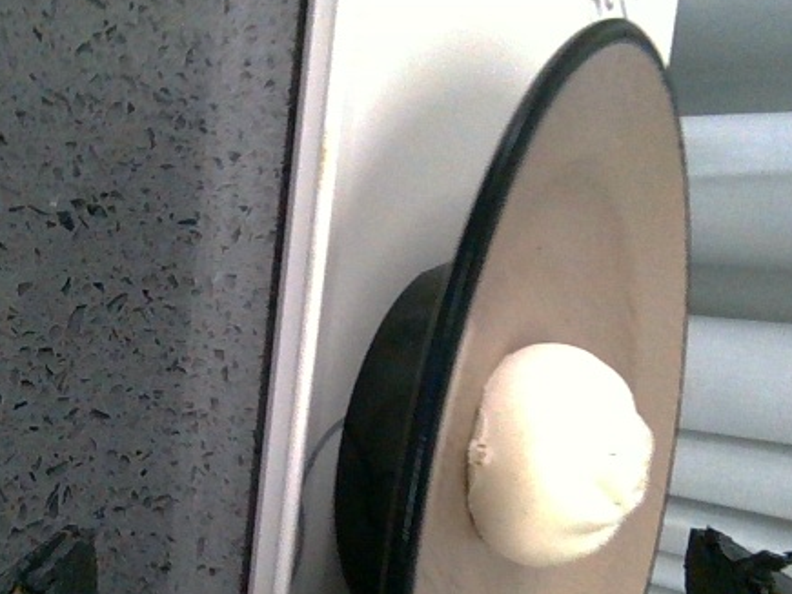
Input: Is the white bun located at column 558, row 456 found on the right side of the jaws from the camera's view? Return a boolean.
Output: true
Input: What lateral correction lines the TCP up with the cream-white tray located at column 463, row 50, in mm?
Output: right 33 mm
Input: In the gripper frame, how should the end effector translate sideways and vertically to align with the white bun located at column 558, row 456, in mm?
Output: right 47 mm, then down 26 mm
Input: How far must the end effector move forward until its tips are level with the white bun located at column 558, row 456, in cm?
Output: about 5.9 cm
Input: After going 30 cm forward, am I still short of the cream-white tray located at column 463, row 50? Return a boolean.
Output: false
